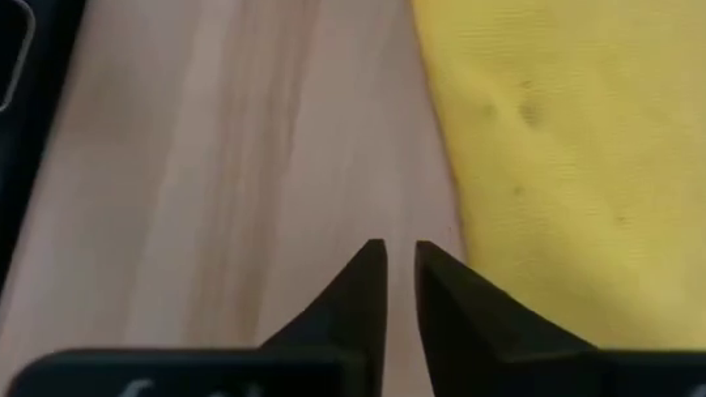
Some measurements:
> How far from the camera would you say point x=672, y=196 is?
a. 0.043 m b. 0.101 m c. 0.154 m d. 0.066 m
c.
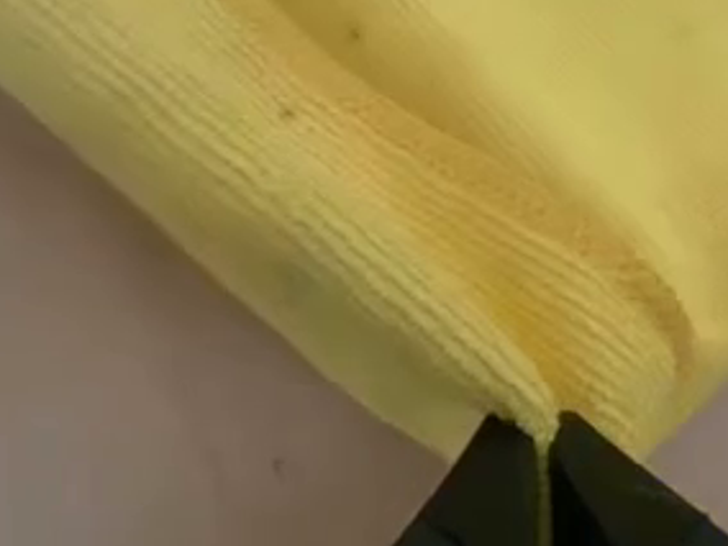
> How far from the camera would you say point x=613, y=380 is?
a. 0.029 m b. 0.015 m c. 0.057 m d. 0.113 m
d.
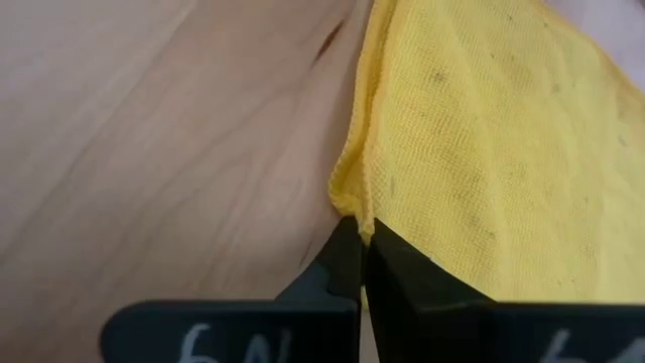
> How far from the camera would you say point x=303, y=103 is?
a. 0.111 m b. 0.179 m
a.
